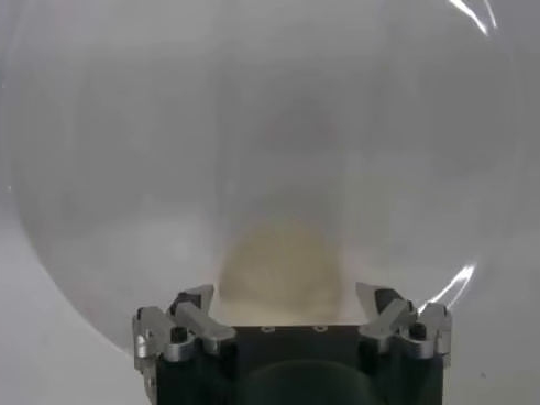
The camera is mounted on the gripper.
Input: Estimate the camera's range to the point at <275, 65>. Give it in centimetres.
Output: 23.3 cm
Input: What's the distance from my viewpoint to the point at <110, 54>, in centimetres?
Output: 21.3 cm
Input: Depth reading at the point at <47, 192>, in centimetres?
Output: 21.6 cm
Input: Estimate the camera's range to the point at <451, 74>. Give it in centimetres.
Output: 23.8 cm
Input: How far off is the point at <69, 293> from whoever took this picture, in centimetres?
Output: 23.1 cm
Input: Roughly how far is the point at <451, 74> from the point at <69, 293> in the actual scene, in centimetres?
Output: 28.7 cm
